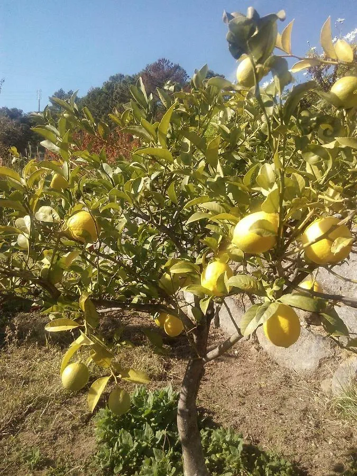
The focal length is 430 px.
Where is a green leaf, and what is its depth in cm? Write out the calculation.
Location: (165, 126)
Opposite edges: (160, 145), (174, 102)
Size in pixels = √((174 - 160)² + (145 - 102)²) = 45 px
Real size ≈ 8.5 cm
Distance from the camera = focal length · real size / size in pixels = 430 · 8.5 / 45 = 81.2 cm
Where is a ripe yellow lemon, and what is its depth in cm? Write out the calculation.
Location: (326, 242)
Opposite edges: (320, 264), (331, 216)
Size in pixels = √((331 - 320)² + (264 - 216)²) = 49 px
Real size ≈ 7.3 cm
Distance from the camera = focal length · real size / size in pixels = 430 · 7.3 / 49 = 64.1 cm
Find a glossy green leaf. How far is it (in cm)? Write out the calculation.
Location: (304, 302)
Opposite edges: (280, 298), (325, 306)
Size in pixels = √((325 - 280)² + (306 - 298)²) = 46 px
Real size ≈ 6.6 cm
Distance from the camera = focal length · real size / size in pixels = 430 · 6.6 / 46 = 61.7 cm
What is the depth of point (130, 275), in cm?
103.6
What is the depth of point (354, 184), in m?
0.716
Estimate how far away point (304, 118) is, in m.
0.673
